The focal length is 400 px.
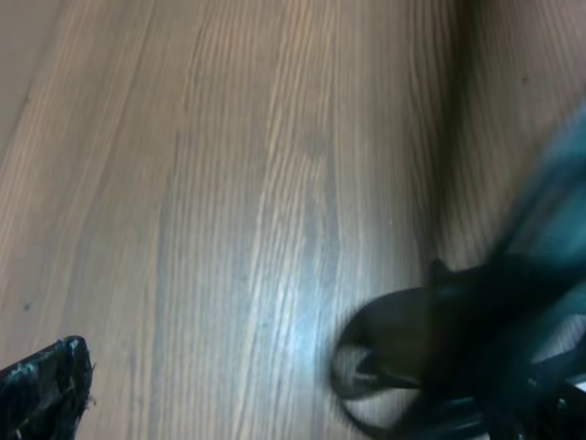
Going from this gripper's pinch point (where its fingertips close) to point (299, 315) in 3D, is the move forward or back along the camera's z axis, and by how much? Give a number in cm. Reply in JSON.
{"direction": "forward", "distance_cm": 29.8}

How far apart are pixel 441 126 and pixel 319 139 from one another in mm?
136

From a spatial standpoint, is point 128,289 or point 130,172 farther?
point 130,172

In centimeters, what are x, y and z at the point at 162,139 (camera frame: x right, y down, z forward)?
(-16.5, -10.1, 50.1)

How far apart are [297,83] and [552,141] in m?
0.29

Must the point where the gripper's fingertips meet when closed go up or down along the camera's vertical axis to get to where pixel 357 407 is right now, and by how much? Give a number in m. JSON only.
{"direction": "down", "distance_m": 0.135}

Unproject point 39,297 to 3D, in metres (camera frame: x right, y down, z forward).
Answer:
(-0.292, 0.090, 0.452)

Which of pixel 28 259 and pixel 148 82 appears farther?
pixel 148 82

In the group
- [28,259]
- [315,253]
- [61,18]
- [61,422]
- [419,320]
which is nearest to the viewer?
[61,422]

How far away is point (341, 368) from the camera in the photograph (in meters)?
0.37

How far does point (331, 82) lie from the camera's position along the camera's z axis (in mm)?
487

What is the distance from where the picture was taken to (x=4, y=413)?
6.7 cm

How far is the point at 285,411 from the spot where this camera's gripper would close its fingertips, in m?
0.30

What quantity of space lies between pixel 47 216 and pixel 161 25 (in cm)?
31.7

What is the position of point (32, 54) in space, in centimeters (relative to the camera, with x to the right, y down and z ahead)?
(-39.0, -24.8, 58.5)

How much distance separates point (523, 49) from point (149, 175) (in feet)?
1.52

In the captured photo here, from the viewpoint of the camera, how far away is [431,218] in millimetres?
405

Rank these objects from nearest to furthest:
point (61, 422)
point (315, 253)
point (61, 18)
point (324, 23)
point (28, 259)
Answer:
point (61, 422) → point (315, 253) → point (28, 259) → point (324, 23) → point (61, 18)

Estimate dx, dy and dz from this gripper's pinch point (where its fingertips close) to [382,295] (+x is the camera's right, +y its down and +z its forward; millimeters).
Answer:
(89, 39, 292)

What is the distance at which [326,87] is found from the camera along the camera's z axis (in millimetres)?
486

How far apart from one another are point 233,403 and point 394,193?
26.4 centimetres

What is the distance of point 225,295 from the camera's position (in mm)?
414

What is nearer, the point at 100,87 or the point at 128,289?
the point at 128,289

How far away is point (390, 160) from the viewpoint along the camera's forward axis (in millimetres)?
436

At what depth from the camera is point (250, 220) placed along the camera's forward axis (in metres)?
0.44

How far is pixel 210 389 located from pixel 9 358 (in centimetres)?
23.9

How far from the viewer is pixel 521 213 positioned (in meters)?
0.39
